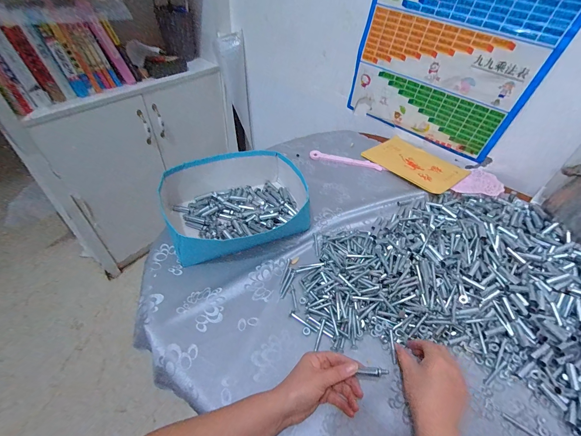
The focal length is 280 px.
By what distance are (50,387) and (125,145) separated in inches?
37.99

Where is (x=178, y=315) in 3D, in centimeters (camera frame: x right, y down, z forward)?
(-19.3, 16.9, 47.7)

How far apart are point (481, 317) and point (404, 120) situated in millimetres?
633

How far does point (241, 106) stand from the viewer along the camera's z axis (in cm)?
134.0

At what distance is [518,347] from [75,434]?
1.31m

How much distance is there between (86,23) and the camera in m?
0.88

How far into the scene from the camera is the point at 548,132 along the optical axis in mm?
694

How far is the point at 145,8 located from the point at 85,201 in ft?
2.64

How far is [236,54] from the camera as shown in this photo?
1188 millimetres

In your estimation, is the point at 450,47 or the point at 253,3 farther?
the point at 253,3

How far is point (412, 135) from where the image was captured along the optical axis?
2.964 ft

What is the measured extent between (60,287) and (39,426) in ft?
1.83

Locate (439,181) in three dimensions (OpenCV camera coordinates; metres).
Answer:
(0.415, -0.102, 0.770)

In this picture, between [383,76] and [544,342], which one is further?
[383,76]

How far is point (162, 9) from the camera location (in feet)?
3.65

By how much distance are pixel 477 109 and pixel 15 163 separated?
4.945 feet

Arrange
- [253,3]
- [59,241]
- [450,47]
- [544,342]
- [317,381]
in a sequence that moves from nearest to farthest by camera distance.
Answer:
1. [317,381]
2. [544,342]
3. [450,47]
4. [253,3]
5. [59,241]

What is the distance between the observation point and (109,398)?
1014 millimetres

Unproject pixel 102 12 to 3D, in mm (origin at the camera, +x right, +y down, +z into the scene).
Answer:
(-618, -676, 908)

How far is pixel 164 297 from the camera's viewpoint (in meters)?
0.50

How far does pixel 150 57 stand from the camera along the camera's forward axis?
3.583 ft

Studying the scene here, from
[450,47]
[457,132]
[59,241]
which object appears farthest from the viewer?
[59,241]
